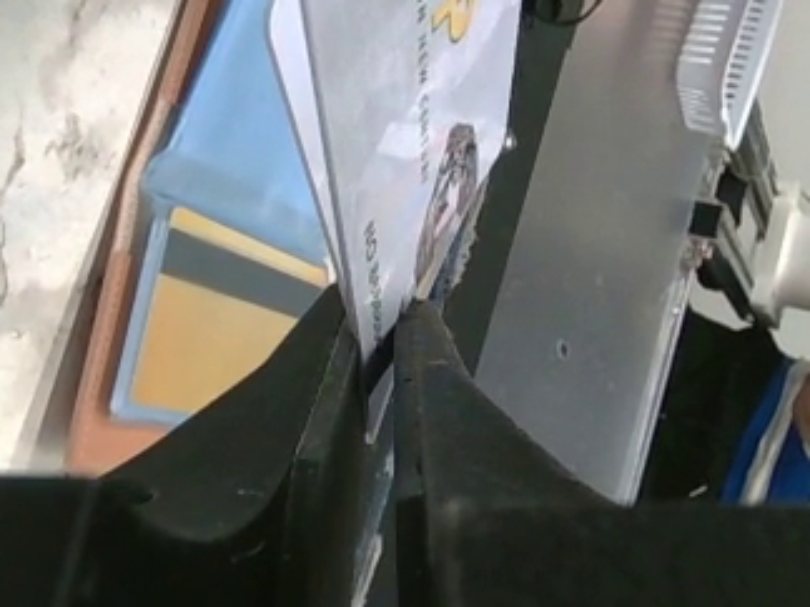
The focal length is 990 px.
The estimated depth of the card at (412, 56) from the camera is 113 millimetres.
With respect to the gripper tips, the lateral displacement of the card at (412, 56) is 6 millimetres to the right.
